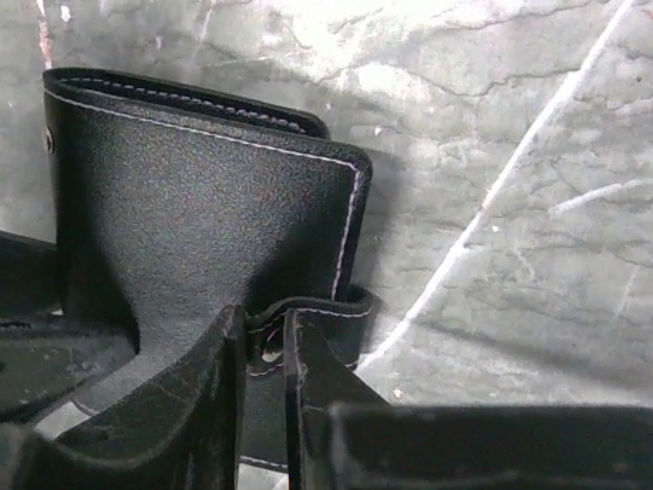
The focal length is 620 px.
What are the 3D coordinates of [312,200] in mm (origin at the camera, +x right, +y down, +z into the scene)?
(-3, -10, 140)

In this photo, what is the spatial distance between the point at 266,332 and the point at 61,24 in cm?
9.9

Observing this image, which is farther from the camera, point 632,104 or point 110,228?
point 110,228

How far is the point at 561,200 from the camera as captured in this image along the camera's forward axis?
0.129 metres

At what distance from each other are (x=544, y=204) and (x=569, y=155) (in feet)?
0.037

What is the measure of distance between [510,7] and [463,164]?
32 millimetres

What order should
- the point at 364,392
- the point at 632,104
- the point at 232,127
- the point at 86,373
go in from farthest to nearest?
the point at 86,373
the point at 232,127
the point at 632,104
the point at 364,392

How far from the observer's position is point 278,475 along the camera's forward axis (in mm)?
203

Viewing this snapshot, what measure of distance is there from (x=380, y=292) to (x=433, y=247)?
0.064 feet

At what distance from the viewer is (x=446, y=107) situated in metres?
0.130

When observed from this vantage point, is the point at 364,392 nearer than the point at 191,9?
Yes

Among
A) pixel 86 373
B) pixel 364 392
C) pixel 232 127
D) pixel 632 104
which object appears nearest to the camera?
pixel 364 392

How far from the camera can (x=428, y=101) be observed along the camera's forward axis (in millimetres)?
131

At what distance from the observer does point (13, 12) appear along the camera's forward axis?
167mm

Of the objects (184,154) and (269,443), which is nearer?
(184,154)

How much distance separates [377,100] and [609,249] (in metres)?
0.057

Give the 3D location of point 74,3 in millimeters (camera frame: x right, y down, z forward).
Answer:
(-66, -63, 158)

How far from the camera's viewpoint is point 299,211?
0.141 m

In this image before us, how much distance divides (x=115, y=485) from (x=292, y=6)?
0.114 m

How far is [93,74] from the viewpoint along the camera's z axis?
0.150 metres

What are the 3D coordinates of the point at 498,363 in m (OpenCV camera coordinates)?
(0.041, 0.029, 0.151)

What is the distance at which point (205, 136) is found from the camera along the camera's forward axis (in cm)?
13.9

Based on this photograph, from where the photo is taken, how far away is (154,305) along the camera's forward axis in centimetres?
16.2
